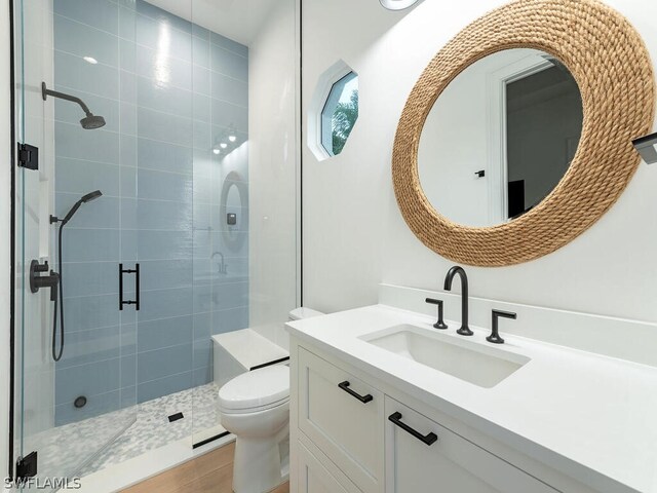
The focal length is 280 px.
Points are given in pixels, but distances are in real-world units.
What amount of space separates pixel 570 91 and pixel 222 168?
2.13 meters

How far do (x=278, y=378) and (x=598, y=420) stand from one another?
1.40 metres

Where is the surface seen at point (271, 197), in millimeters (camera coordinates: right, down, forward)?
(-459, -393, 2279)

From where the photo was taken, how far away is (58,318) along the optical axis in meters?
1.54

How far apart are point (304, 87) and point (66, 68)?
1.43 metres

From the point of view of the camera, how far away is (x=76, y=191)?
1.66m

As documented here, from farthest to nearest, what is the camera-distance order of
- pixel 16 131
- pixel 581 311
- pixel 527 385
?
1. pixel 16 131
2. pixel 581 311
3. pixel 527 385

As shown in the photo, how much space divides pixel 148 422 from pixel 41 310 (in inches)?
43.2

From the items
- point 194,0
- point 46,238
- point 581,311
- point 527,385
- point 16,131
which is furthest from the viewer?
point 194,0

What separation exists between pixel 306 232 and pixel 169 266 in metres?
1.22

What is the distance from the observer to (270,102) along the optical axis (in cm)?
238

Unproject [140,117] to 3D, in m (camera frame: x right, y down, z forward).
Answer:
(-1.49, -1.02, 2.23)

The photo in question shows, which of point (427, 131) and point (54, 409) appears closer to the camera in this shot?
point (427, 131)

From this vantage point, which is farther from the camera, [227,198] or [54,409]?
[227,198]

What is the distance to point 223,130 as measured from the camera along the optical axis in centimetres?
229

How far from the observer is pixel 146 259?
2.28 meters

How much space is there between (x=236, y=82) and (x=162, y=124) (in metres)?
0.73

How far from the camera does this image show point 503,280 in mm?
1049

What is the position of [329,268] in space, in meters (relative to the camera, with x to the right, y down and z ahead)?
(0.00, 0.15, 1.88)

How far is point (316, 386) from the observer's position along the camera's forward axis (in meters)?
1.01

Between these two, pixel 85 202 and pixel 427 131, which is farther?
pixel 85 202

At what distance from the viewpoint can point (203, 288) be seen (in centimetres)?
220

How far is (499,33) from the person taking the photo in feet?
3.40
